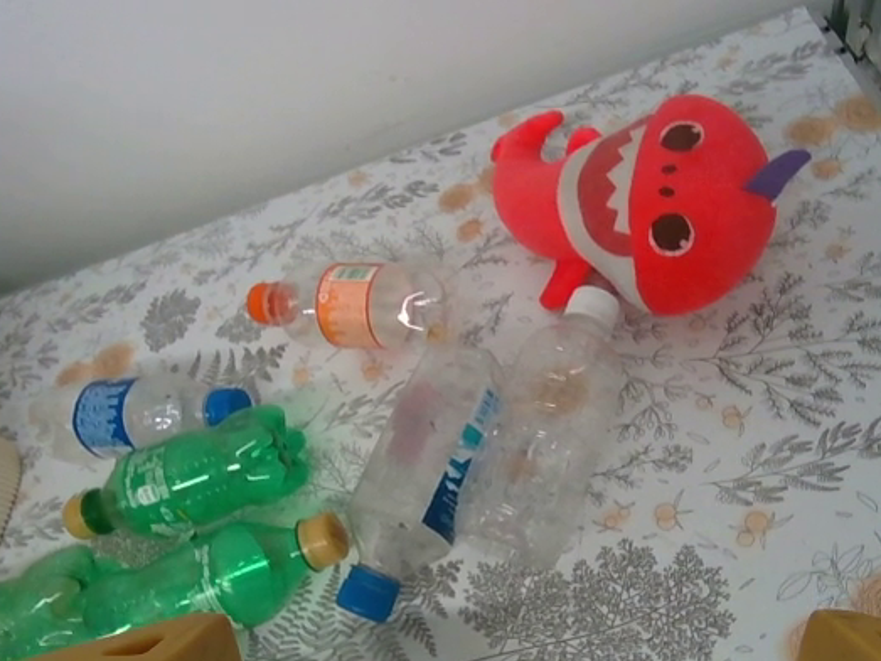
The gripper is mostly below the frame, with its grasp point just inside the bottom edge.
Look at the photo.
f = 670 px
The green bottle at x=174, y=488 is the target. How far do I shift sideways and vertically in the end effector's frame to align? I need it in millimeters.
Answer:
To line the gripper up with the green bottle at x=174, y=488 in its own frame, it should move 207 mm left and 151 mm down.
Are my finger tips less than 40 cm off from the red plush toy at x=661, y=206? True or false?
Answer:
true
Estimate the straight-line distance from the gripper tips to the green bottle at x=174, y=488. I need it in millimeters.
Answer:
The fingertips are 370 mm from the green bottle at x=174, y=488.
